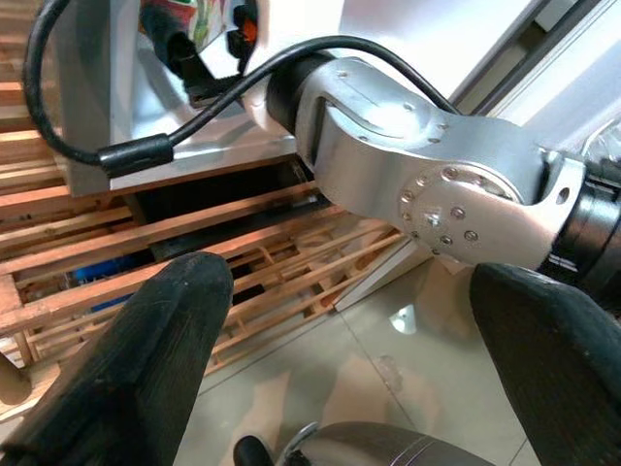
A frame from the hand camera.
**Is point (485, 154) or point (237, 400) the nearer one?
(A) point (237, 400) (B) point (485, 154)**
(B)

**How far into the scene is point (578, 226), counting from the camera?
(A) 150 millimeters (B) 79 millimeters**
(A)

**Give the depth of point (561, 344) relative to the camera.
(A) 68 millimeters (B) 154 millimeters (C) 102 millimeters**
(A)

